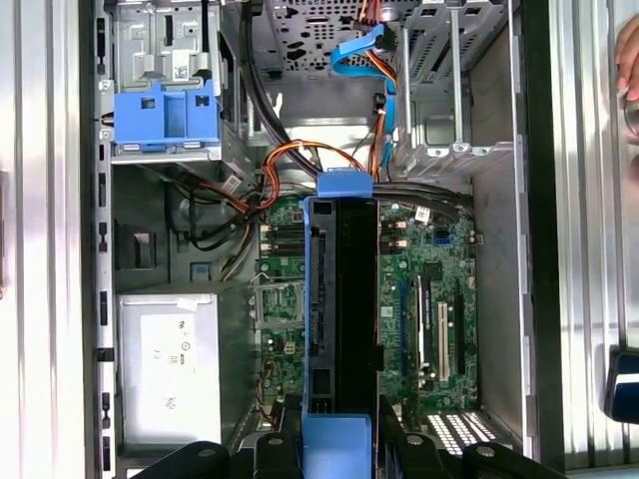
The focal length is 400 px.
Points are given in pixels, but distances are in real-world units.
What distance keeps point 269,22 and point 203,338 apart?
0.28 m

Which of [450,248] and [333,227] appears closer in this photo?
[333,227]

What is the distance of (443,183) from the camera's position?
1.498ft

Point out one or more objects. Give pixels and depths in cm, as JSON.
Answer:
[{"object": "motherboard", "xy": [439, 300], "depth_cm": 44.3}, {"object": "disk", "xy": [344, 300], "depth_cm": 12.9}, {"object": "fixed blue caddy", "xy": [165, 115], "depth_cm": 30.2}, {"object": "grey power supply", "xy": [167, 363], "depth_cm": 31.0}]

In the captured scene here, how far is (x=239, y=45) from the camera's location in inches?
13.72

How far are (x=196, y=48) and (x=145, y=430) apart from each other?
305 millimetres

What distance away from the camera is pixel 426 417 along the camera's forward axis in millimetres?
428

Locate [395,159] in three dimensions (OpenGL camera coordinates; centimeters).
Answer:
(7.6, 8.5, -39.7)

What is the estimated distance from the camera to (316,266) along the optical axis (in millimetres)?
130

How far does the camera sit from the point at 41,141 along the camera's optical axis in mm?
478

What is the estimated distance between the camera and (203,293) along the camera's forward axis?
31.2 cm

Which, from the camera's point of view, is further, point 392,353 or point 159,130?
point 392,353

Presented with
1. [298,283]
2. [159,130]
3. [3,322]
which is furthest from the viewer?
[3,322]

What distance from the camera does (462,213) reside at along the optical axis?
0.44m

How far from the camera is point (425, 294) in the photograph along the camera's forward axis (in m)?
0.38

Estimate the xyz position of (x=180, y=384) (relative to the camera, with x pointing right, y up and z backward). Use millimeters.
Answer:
(-110, -111, -310)

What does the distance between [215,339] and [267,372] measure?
156mm

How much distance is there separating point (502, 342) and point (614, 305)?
189 millimetres
